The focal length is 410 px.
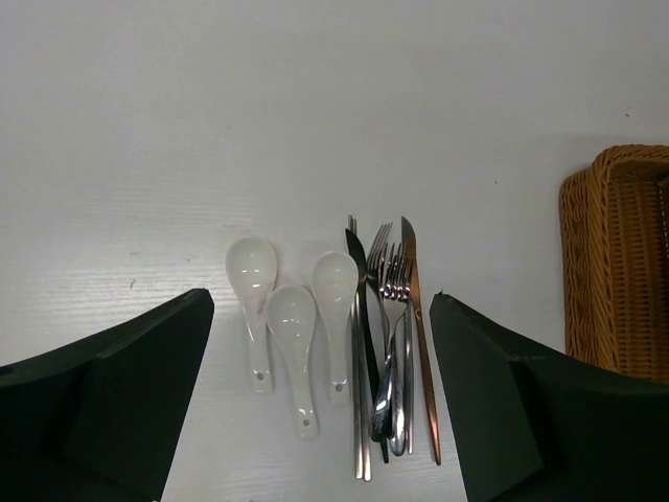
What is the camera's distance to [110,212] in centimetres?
34.9

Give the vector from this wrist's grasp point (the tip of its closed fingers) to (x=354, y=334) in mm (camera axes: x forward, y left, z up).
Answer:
(222, -24, -55)

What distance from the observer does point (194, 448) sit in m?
0.339

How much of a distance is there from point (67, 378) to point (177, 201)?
308mm

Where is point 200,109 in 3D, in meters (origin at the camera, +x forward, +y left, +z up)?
(0.373, 0.123, 0.133)

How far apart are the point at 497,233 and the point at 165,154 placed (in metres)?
0.323

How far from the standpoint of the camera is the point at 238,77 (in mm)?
382

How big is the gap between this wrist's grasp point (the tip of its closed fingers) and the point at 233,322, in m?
0.226

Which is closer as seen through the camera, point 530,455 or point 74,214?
point 530,455

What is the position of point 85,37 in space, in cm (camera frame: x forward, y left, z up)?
(36.2, 22.3, 19.4)

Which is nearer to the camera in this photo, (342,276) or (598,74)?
(342,276)

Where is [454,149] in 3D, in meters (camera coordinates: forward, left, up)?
(0.411, -0.120, 0.106)

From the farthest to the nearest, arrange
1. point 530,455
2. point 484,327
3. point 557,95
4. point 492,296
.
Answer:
point 557,95, point 492,296, point 484,327, point 530,455

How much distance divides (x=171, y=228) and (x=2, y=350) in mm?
161

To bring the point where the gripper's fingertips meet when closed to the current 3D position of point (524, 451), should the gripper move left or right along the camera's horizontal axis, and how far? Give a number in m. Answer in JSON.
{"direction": "right", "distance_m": 0.042}

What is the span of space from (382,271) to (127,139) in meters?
0.256

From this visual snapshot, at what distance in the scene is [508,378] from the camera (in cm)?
8.4

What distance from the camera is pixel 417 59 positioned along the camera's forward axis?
0.416 meters

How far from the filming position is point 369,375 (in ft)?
1.213

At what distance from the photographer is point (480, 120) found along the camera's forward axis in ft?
1.378

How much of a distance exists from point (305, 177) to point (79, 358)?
0.313 metres

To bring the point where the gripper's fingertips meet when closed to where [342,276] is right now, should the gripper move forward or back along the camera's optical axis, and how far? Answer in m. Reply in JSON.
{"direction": "forward", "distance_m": 0.220}

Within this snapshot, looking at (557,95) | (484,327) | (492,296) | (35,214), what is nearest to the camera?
(484,327)

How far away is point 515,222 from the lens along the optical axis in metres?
0.414

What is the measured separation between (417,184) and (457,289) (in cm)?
10.8

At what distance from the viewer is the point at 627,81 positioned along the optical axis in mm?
458

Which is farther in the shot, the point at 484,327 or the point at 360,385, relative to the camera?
the point at 360,385
